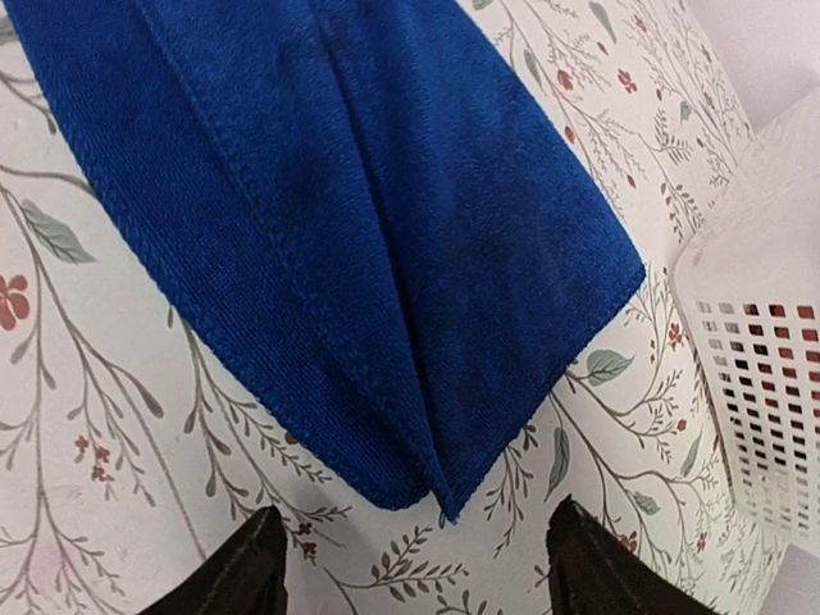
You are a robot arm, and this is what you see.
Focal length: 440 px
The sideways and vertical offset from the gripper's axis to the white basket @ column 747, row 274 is 13.4 cm right and 3.8 cm up.
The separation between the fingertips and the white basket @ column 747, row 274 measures 15.6 cm.
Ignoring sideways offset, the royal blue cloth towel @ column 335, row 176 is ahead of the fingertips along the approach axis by 5.8 cm.
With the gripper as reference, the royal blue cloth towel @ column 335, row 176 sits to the left.
